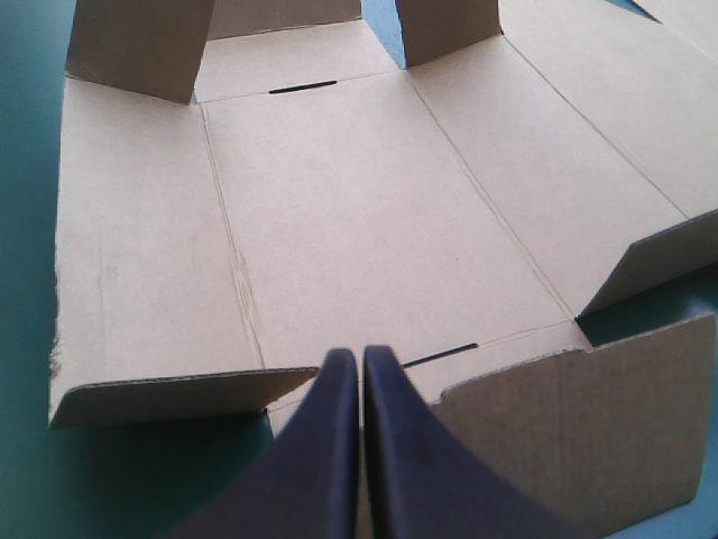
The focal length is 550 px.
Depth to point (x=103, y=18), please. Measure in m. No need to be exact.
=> It's roughly 0.40 meters from the lens.
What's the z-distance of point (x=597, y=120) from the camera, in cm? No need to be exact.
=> Somewhere near 44 centimeters.
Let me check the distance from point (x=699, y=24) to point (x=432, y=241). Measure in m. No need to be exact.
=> Somewhere around 0.39 meters.
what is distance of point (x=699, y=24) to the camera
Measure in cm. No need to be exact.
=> 54 centimeters, roughly.
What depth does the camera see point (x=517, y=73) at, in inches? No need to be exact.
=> It's about 19 inches away.
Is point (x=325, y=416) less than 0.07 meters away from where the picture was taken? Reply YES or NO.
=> NO
